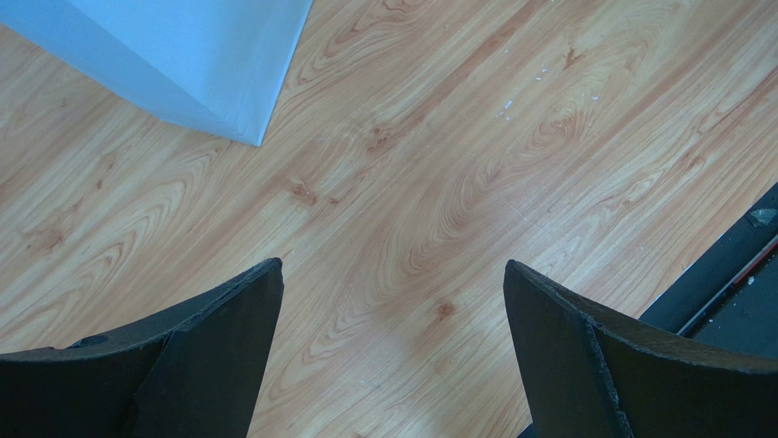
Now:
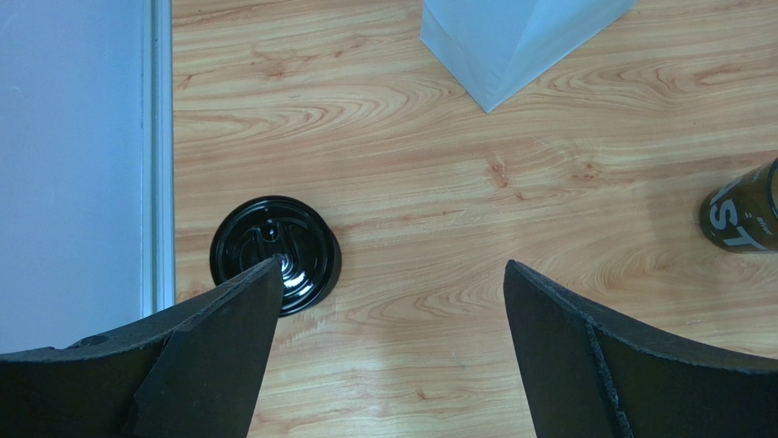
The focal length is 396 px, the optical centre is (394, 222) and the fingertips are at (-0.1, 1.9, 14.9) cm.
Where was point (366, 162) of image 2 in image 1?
[183, 265]
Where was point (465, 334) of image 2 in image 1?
[362, 357]
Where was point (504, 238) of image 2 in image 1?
[342, 248]
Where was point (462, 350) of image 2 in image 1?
[369, 373]
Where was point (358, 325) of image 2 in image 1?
[266, 414]
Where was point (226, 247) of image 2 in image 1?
out of view
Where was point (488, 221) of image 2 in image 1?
[319, 242]
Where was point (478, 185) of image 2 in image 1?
[291, 217]
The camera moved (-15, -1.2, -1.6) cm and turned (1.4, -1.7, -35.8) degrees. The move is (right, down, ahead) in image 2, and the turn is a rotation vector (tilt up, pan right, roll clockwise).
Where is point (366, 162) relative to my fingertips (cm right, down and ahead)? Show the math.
In image 1: (183, 265)
Lens distortion: small
Without the rotation = (183, 265) rotated by (-1.4, 1.7, 35.8) degrees = (209, 147)
Shift in x = 209 - 366 = -157 px
Pixels from centre = 209 - 394 = -185 px
Depth = (focal length × move right - pixels from centre × move ahead) / shift = (396 × (-15) - (-185) × (-1.6)) / (-157) = (-5940 - 296) / (-157) = -6236 / (-157) = 39.7 cm
Right of the camera = (x - centre x) × depth / focal length = (366 - 394) × 39.7 / 396 = -2.8 cm
Down from the camera = (y - centre y) × depth / focal length = (162 - 222) × 39.7 / 396 = -6.0 cm
Offset = (right, down, depth) - fingertips = (-2.8, -6.0, 39.7) - (-0.1, 1.9, 14.9) = (-2.7, -7.9, 24.8) cm
Between the fingers? no
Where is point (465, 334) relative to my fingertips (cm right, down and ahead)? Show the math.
In image 1: (362, 357)
Lens distortion: small
Without the rotation = (362, 357) rotated by (-1.4, 1.7, 35.8) degrees = (297, 326)
Shift in x = 297 - 465 = -168 px
Pixels from centre = 297 - 394 = -97 px
Depth = (focal length × move right - pixels from centre × move ahead) / shift = (396 × (-15) - (-97) × (-1.6)) / (-168) = (-5940 - 155.2) / (-168) = -6095.2 / (-168) = 36.3 cm
Right of the camera = (x - centre x) × depth / focal length = (465 - 394) × 36.3 / 396 = 6.5 cm
Down from the camera = (y - centre y) × depth / focal length = (334 - 222) × 36.3 / 396 = 10.3 cm
Offset = (right, down, depth) - fingertips = (6.5, 10.3, 36.3) - (-0.1, 1.9, 14.9) = (6.6, 8.4, 21.4) cm
Between the fingers? no
